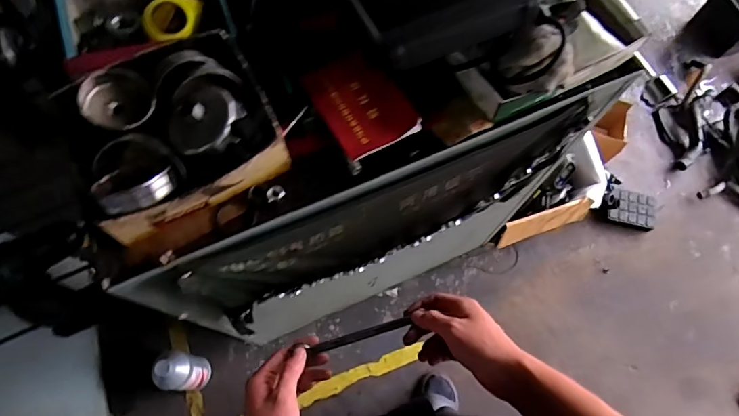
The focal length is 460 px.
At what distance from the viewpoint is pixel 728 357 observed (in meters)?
1.420

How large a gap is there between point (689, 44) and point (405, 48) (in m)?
1.969

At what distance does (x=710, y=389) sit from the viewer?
1388mm

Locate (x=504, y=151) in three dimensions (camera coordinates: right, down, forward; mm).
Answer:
(181, -76, 615)

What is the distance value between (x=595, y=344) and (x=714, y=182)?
2.458ft

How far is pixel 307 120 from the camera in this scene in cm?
57.1

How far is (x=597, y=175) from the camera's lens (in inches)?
54.07

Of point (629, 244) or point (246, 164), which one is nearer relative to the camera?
point (246, 164)

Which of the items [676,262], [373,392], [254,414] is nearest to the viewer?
[254,414]

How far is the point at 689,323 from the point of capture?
1458mm

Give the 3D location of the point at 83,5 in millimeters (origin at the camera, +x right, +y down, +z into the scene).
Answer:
(-378, -268, 608)

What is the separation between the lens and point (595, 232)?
1.541 meters

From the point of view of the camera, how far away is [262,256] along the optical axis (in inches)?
21.93

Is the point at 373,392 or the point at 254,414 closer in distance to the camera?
the point at 254,414

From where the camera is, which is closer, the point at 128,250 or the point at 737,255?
the point at 128,250

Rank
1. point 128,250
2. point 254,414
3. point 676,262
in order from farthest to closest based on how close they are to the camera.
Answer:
point 676,262
point 128,250
point 254,414

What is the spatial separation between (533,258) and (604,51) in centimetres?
107.7

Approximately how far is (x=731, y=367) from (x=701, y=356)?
0.294 ft

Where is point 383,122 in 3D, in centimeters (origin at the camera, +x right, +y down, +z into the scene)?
(1.7, -10.5, 56.2)

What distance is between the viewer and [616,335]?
1468 mm

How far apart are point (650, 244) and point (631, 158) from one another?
326 millimetres

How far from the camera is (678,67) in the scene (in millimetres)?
1840

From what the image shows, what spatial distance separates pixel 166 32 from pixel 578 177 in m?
1.224
